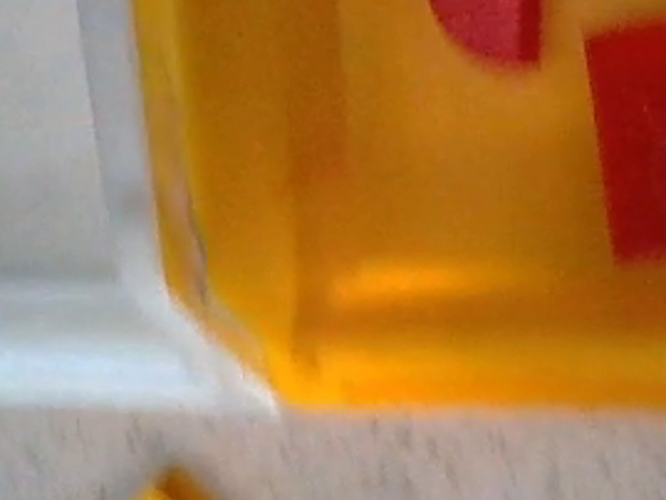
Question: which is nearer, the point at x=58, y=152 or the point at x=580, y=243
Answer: point at x=580, y=243

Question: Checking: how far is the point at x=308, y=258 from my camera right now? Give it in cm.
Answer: 21.2

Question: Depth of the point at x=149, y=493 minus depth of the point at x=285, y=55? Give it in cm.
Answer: 6.5

